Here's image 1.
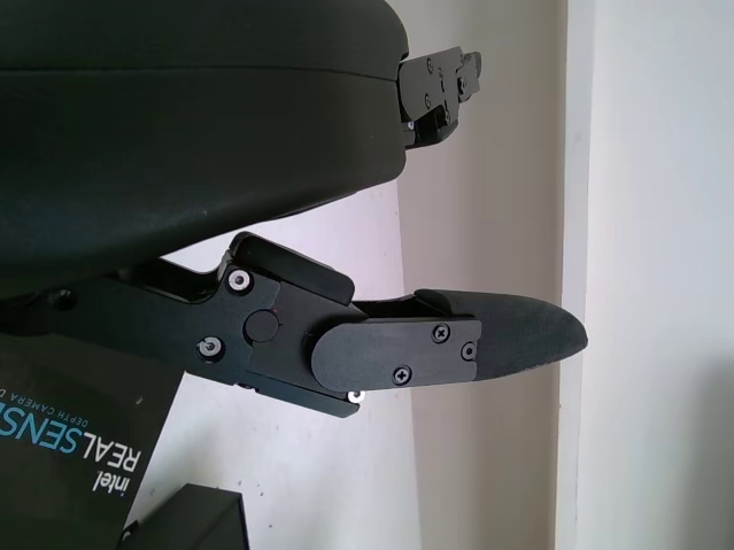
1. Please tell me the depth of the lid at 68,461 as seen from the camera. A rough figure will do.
Approx. 13 centimetres.
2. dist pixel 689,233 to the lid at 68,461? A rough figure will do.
Approx. 63 centimetres.
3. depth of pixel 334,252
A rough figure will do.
Approx. 43 centimetres.
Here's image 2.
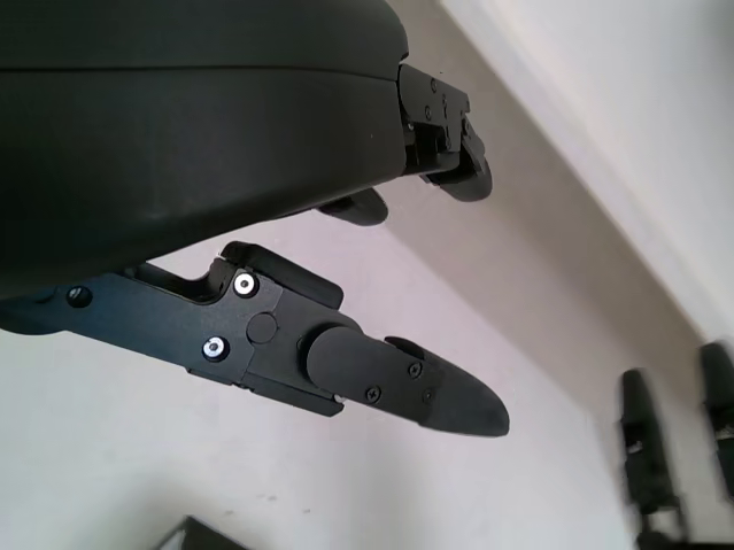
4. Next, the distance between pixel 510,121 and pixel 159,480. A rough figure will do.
Approx. 48 centimetres.
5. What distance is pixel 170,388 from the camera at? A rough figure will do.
Approx. 28 centimetres.
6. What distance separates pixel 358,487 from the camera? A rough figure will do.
Approx. 35 centimetres.
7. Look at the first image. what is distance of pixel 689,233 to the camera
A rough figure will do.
Approx. 53 centimetres.
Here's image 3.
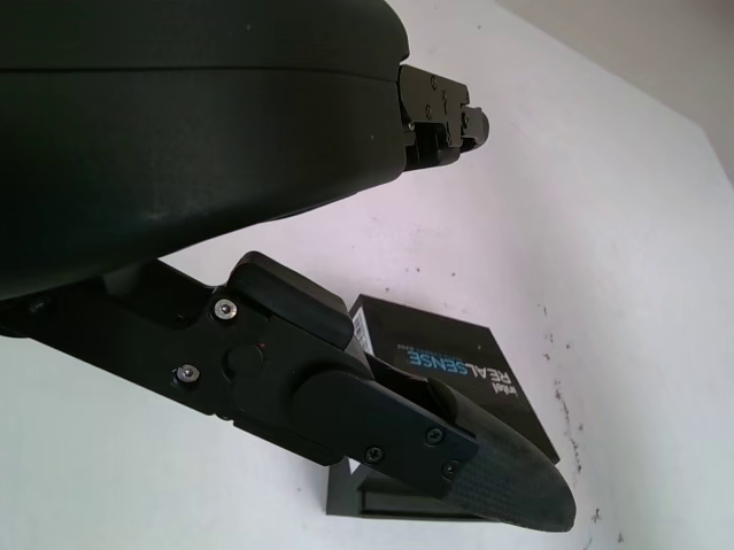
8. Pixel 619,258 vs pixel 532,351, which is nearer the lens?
Pixel 532,351.
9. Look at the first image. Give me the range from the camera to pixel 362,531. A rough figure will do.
Approx. 51 centimetres.
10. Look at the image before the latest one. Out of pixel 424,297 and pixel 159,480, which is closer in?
Pixel 159,480.
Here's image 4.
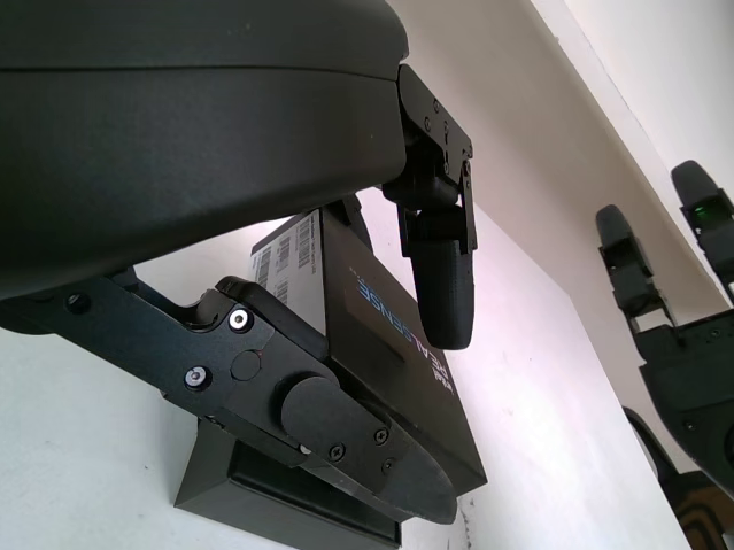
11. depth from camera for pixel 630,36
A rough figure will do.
Approx. 57 centimetres.
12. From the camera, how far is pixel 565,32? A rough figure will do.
Approx. 56 centimetres.
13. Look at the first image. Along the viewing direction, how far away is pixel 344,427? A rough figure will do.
Approx. 46 centimetres.
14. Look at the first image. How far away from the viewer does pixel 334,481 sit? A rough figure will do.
Approx. 43 centimetres.
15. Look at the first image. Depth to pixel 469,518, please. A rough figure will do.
Approx. 74 centimetres.
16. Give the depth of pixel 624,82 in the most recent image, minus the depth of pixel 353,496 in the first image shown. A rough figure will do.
13 centimetres.
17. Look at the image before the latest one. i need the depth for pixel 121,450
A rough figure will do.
Approx. 20 centimetres.
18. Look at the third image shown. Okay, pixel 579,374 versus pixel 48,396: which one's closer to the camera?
Pixel 48,396.
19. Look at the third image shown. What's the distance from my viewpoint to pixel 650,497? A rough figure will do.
Approx. 33 centimetres.
